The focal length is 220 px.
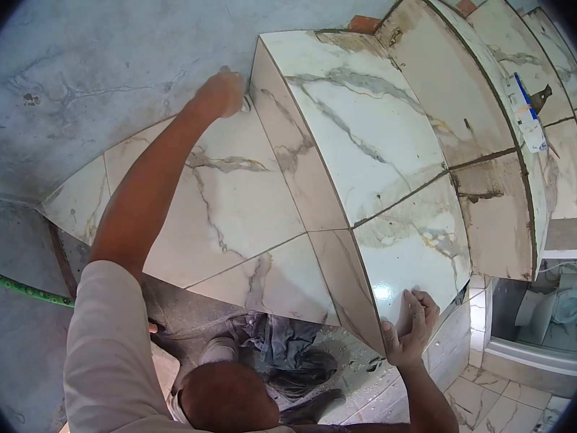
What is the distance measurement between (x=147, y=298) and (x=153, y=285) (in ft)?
0.153

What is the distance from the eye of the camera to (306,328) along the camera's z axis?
548mm

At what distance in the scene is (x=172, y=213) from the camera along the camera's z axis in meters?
0.422

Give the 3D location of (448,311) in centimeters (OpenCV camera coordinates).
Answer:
(75.0, 43.7, 76.1)

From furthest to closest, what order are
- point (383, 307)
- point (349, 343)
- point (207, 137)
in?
point (349, 343) → point (207, 137) → point (383, 307)

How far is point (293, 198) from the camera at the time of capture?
1.581ft

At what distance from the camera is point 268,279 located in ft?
1.518

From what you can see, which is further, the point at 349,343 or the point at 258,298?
the point at 349,343

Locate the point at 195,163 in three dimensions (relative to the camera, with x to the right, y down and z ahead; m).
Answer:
(-0.202, -0.116, 0.441)

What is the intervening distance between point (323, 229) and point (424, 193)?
0.674ft

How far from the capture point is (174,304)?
0.510 m

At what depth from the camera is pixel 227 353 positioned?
1.581 feet

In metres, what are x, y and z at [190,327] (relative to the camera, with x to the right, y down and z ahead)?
(-0.270, 0.309, 0.517)

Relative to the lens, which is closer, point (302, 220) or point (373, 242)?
point (373, 242)

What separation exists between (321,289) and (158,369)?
508 millimetres

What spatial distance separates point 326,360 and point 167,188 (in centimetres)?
60.0

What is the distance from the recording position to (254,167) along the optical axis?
47.5 cm

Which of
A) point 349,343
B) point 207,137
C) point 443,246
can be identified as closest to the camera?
point 443,246

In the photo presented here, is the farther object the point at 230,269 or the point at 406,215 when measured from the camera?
the point at 230,269

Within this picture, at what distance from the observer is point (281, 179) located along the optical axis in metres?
0.486

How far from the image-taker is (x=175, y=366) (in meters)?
0.443

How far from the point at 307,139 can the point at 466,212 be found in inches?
15.07

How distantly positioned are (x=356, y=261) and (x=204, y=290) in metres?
0.312
